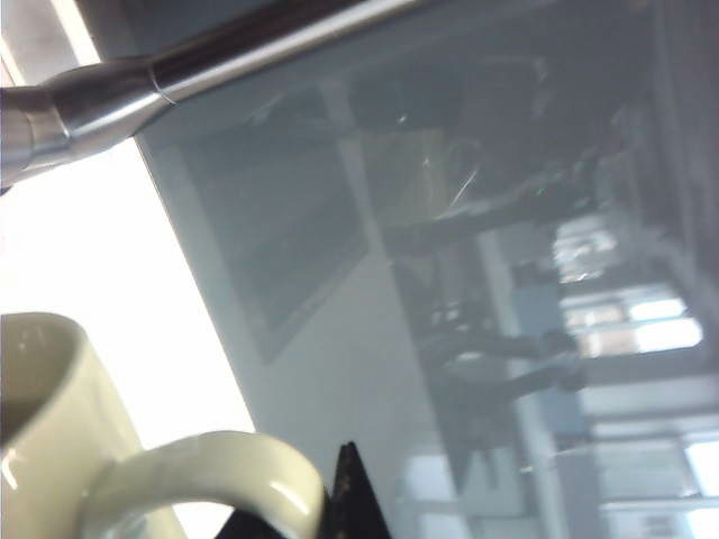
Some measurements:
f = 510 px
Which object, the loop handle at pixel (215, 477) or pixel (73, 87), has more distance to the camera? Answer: Probably pixel (73, 87).
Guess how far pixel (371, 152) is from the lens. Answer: 310 mm or so.
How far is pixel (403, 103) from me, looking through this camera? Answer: About 296 mm from the camera.
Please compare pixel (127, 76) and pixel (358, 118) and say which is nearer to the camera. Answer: Pixel (127, 76), it seems.
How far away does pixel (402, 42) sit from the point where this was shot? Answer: Looks like 284 mm.
